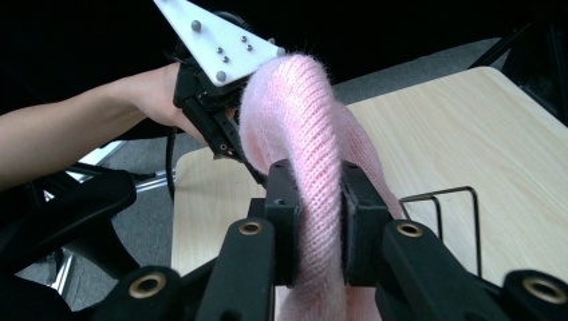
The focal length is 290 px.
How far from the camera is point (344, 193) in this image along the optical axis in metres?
0.087

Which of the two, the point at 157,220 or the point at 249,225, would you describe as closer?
the point at 249,225

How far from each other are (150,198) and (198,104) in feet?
4.208

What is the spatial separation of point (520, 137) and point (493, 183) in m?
0.098

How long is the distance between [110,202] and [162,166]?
1070mm

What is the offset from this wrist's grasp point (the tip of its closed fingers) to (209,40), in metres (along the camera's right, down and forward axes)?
(-0.058, -0.088, 0.080)

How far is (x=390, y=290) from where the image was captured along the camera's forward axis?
0.070 meters

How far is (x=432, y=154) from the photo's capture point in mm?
430

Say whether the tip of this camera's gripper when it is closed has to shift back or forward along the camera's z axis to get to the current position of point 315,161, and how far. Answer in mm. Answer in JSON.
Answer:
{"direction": "back", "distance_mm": 27}

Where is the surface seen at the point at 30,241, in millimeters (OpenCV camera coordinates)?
(-377, 119, 430)

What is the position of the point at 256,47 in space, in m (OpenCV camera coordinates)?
(-0.018, -0.080, 0.204)

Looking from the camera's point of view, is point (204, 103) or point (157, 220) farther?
point (157, 220)

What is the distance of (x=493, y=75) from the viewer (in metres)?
0.500

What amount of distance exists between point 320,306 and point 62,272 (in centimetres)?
157.7

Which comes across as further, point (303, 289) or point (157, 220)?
point (157, 220)

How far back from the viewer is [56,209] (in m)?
0.456

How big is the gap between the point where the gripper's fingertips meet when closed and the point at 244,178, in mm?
371

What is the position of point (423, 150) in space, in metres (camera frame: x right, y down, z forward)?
(0.213, -0.017, 0.437)

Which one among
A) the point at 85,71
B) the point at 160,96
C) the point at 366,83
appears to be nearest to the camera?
the point at 160,96

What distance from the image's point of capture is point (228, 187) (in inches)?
18.59

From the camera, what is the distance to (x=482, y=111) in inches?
18.09

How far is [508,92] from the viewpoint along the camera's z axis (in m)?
0.471

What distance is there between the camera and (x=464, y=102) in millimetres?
479

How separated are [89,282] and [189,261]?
1.141 metres

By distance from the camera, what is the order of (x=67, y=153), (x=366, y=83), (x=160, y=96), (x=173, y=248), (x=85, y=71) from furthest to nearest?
1. (x=366, y=83)
2. (x=85, y=71)
3. (x=173, y=248)
4. (x=67, y=153)
5. (x=160, y=96)

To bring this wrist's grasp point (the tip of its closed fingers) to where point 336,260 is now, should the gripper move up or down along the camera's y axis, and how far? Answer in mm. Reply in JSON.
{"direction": "down", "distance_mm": 20}

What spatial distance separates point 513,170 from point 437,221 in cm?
13.3
